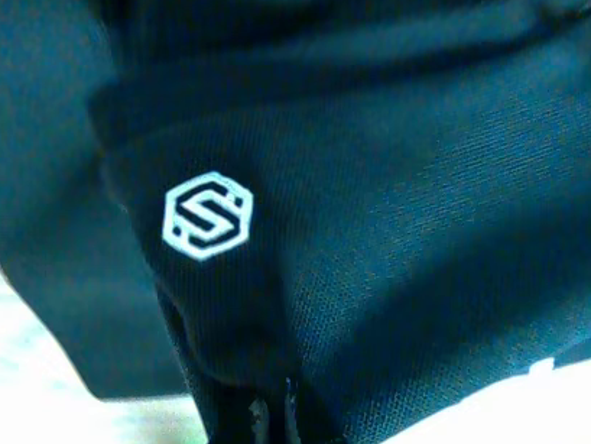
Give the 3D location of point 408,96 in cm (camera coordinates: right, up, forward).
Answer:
(3.5, 4.0, 15.1)

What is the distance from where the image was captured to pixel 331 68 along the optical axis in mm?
146

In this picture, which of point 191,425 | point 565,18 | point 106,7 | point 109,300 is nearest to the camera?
point 106,7

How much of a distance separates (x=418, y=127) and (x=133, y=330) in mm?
135

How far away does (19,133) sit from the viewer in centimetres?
14.7

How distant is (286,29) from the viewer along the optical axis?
141mm

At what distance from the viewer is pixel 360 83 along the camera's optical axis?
0.485ft

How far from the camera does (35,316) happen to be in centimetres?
19.1

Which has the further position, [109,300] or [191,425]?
[191,425]

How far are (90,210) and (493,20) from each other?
0.15m

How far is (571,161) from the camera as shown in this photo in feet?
0.54

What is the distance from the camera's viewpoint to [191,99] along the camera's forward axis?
0.14m

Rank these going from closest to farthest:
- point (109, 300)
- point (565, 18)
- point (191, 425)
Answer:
point (565, 18), point (109, 300), point (191, 425)

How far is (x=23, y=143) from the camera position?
0.15 meters

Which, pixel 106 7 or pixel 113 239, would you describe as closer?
pixel 106 7

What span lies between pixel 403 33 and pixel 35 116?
0.386 ft

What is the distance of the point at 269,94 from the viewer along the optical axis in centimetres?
14.3

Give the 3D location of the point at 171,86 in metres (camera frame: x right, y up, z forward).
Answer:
(-0.037, 0.041, 0.140)

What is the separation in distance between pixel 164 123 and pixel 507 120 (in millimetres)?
110

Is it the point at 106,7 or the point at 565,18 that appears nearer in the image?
the point at 106,7

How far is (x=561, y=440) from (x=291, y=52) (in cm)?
28.0

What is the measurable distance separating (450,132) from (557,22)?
1.97 inches

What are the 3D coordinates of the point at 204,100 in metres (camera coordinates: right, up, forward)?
(-0.027, 0.036, 0.140)
